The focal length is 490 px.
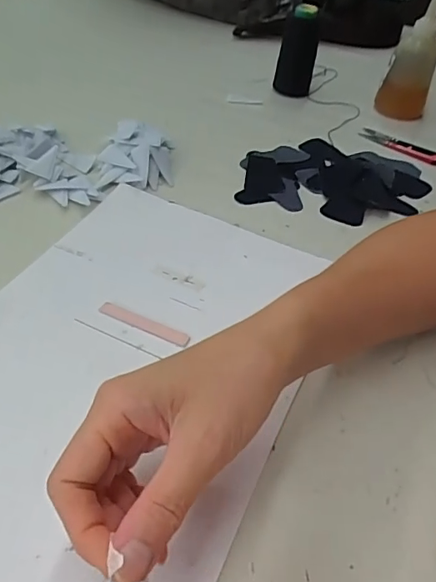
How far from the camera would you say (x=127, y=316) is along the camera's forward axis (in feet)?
1.220

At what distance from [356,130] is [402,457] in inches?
17.92

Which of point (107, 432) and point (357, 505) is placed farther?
point (357, 505)

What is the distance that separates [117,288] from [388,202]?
0.294 meters

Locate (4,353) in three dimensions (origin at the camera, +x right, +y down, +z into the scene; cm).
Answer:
(-14.9, 4.3, 33.8)

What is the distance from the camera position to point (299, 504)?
28.8cm

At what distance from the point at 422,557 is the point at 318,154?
1.395ft

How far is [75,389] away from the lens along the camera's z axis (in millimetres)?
325

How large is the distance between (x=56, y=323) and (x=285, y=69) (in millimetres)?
561

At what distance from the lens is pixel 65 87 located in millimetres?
903

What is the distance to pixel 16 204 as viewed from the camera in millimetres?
454

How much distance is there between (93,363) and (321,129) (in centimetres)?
44.3

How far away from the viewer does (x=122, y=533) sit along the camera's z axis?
0.199m

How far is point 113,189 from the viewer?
18.98 inches

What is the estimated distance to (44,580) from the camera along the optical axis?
24.9 centimetres

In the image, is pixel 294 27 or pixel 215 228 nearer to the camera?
pixel 215 228

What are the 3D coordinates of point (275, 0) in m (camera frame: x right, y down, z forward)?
(0.105, -0.529, 0.862)

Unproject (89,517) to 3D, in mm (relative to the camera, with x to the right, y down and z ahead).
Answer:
(-54, 95, 209)

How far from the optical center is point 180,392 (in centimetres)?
22.3

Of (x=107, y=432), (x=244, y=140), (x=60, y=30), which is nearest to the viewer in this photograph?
(x=107, y=432)

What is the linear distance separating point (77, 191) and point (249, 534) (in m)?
0.336

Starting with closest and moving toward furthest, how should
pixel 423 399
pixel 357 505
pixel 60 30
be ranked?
1. pixel 357 505
2. pixel 423 399
3. pixel 60 30

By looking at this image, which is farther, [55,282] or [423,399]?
[55,282]
